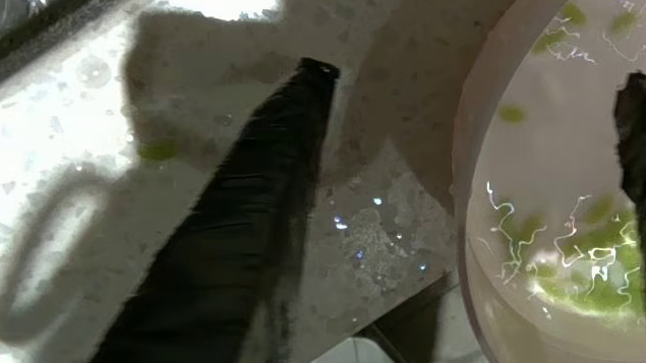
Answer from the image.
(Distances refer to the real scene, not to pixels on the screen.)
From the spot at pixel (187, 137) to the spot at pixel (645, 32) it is 11.2 cm.
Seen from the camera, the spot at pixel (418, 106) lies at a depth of 16.4 cm.
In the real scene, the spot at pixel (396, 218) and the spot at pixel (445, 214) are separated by 1.3 cm, point to point.
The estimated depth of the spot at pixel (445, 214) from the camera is 17.6 cm.
